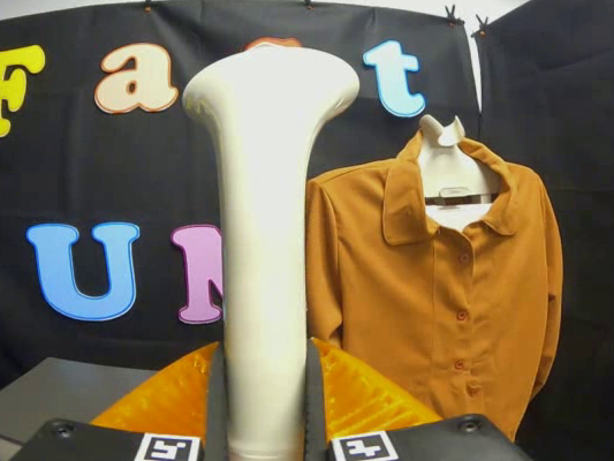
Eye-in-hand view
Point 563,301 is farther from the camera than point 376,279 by 36.0 centimetres.
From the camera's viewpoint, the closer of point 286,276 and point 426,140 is point 286,276.
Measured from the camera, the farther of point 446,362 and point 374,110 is point 374,110.
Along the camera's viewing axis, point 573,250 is 84.3 centimetres out.
